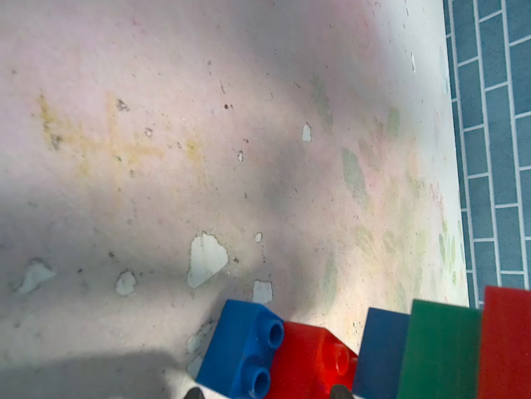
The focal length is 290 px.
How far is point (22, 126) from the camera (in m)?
0.071
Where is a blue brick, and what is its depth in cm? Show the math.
Location: (247, 339)
Endpoints: (212, 338), (271, 361)
Span in the image = sqrt((271 - 212)^2 + (361 - 338)^2) = 63 px
Actual span ≈ 2.3 cm
Depth = focal length * actual span / span in the image = 290 * 2.3 / 63 = 10.6 cm
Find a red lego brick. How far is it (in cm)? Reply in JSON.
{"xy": [313, 364], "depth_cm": 9.9}
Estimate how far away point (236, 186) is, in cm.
12.1
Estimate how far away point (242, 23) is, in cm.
12.9
